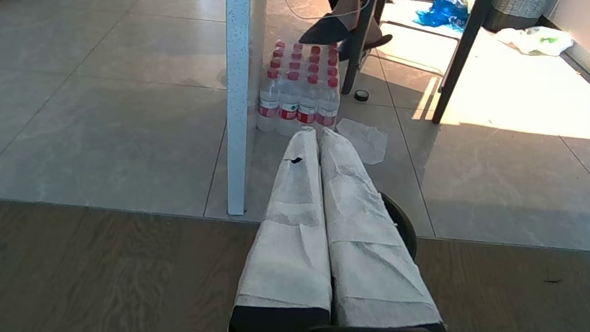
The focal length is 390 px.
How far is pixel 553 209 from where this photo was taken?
1.177 meters

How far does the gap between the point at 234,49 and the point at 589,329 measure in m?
0.988

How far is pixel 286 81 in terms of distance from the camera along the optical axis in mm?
1172

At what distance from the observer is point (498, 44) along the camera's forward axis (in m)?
2.058

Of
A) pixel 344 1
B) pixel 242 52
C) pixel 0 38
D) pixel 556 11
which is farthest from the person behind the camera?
pixel 556 11

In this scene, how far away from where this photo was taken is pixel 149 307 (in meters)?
0.814

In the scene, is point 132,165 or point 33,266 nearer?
point 33,266

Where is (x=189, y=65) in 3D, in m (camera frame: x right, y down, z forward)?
(-0.439, -0.412, 1.580)

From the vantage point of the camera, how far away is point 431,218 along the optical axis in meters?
1.093

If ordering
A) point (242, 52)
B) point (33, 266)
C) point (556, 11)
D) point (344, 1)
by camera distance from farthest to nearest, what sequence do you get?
1. point (556, 11)
2. point (344, 1)
3. point (33, 266)
4. point (242, 52)

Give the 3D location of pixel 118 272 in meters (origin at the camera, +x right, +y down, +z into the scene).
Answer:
(-0.399, 0.240, 0.861)

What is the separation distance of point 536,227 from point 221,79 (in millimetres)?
1173

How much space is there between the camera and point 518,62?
6.302 ft

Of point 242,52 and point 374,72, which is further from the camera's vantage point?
point 374,72

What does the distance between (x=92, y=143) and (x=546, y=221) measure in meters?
1.357

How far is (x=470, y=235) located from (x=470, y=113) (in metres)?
0.636

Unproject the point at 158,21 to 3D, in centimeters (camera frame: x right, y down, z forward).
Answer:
(-67.2, -70.8, 186.8)

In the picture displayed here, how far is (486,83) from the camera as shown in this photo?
67.88 inches

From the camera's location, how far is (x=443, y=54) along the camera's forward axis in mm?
1900

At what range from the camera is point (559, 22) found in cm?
206.6

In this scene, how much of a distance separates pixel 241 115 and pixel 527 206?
0.909 m

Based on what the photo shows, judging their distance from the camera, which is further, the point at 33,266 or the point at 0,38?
the point at 0,38

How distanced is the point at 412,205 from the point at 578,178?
628mm
